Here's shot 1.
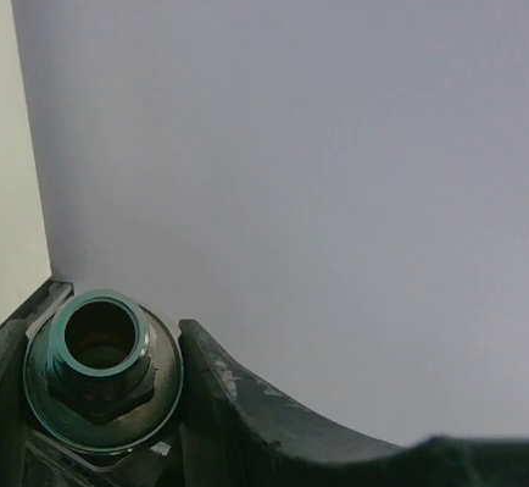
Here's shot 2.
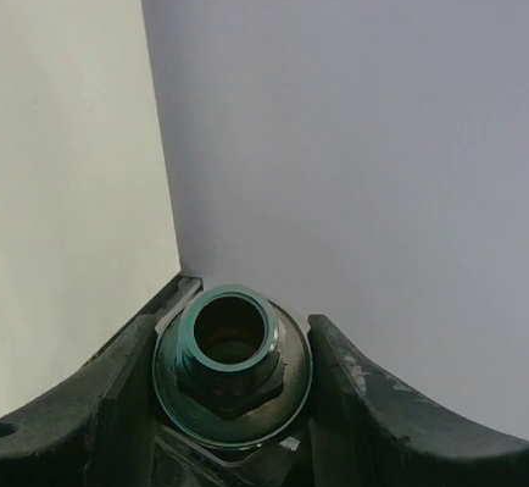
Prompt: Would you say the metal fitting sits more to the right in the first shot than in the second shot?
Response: no

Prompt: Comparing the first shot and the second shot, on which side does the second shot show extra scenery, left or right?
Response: left

